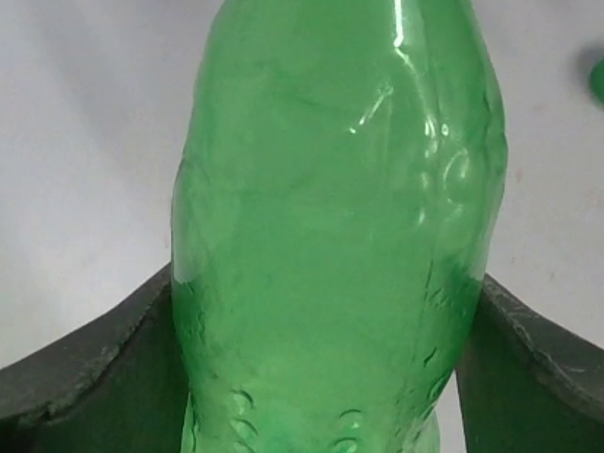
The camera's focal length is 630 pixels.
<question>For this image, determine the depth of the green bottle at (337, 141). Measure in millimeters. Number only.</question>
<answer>81</answer>
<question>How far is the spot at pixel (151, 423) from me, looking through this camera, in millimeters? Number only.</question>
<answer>108</answer>
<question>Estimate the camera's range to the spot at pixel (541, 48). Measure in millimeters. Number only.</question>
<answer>313</answer>
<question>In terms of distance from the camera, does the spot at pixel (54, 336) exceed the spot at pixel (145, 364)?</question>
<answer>yes</answer>
